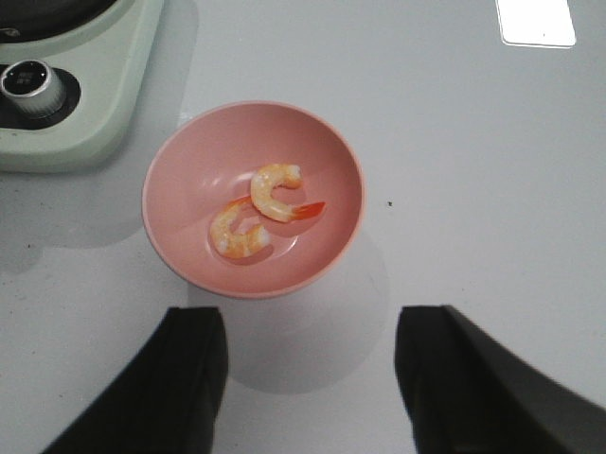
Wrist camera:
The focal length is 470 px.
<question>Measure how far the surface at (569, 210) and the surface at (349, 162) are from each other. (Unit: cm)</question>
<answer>17.5 cm</answer>
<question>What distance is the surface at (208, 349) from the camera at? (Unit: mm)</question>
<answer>97 mm</answer>
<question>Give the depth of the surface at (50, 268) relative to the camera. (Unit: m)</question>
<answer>0.322 m</answer>
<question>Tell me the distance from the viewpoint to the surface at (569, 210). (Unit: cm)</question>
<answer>34.5 cm</answer>
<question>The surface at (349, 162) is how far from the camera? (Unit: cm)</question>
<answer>29.8 cm</answer>
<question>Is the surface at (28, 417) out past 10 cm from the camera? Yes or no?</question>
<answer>yes</answer>
